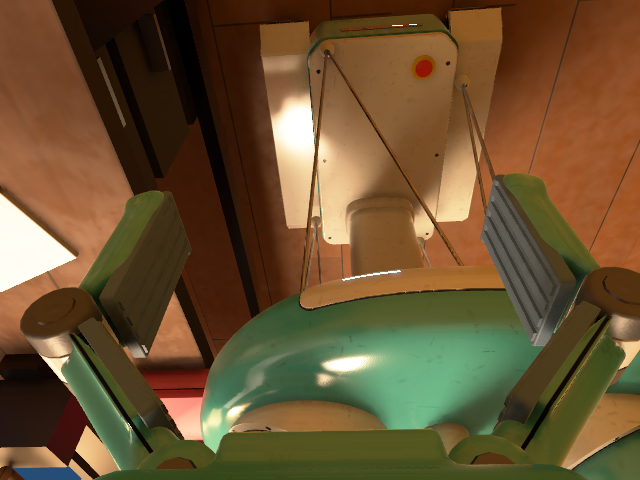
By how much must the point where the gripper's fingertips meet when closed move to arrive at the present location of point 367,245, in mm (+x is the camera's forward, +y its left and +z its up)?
(795, -100, -21)

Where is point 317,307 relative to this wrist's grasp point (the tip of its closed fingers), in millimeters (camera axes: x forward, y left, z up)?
(251, 6, -70)

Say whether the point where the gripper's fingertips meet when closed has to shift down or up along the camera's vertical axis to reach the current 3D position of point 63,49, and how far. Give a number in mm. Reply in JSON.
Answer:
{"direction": "up", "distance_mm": 142}

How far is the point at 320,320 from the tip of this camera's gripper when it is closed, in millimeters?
252

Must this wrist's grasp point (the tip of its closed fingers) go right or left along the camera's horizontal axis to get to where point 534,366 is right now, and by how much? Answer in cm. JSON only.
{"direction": "right", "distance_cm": 3.5}

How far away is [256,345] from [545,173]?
1.158 metres

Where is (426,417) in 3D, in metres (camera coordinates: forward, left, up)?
(0.416, -0.104, -0.173)

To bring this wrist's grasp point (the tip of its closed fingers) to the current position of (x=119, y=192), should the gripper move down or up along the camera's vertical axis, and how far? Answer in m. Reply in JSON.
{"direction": "up", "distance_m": 0.039}

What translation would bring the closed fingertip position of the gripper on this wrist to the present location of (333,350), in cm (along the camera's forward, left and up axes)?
(22.8, -0.8, -10.3)

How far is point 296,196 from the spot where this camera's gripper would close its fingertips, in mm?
1004

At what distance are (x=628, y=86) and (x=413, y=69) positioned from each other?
2.119 ft

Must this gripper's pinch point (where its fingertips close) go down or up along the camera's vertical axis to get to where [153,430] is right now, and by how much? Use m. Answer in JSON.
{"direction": "down", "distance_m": 0.043}

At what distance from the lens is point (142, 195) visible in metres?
0.128

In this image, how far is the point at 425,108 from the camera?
904mm

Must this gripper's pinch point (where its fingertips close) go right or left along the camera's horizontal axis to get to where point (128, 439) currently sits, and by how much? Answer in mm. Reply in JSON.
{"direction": "left", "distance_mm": 38}

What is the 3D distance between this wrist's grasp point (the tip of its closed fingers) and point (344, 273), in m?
1.405

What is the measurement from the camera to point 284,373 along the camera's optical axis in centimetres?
38.2

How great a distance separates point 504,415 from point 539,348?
317 mm

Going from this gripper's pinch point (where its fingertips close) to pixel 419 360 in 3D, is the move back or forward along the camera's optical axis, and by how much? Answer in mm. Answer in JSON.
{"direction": "forward", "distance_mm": 225}

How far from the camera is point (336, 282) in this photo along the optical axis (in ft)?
1.339
